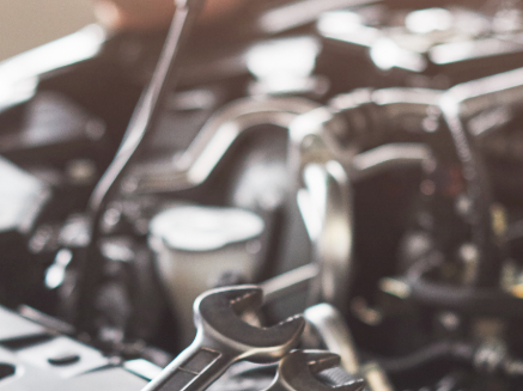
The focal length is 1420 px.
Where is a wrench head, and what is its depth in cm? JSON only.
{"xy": [239, 330], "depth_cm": 70.0}
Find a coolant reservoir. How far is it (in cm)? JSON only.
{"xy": [202, 252], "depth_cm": 93.3}
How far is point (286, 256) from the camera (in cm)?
101.1
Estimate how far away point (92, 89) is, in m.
1.23
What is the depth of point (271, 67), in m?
1.20
